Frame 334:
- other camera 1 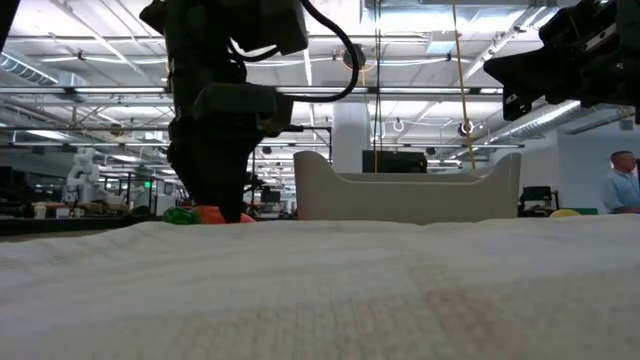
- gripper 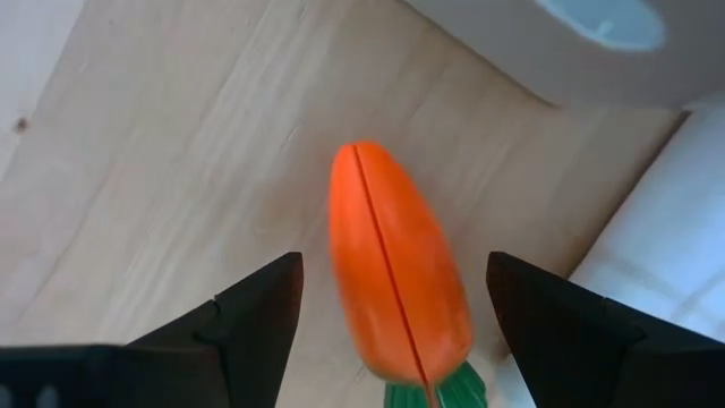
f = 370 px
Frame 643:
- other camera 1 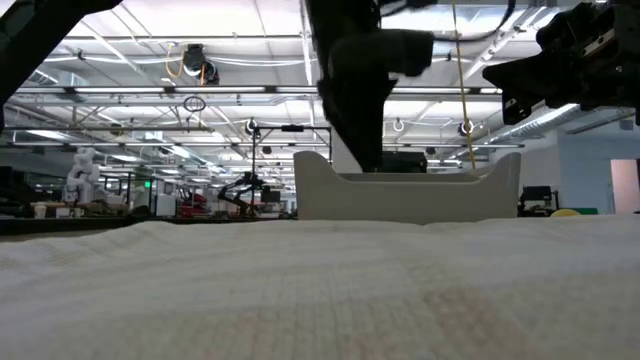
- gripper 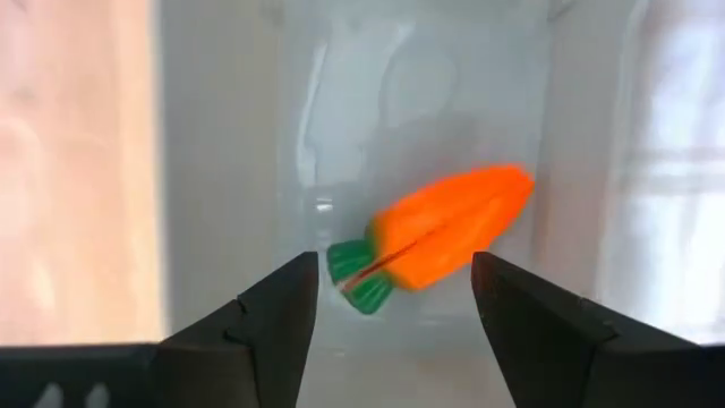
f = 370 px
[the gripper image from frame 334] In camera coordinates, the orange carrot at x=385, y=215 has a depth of 10 cm.
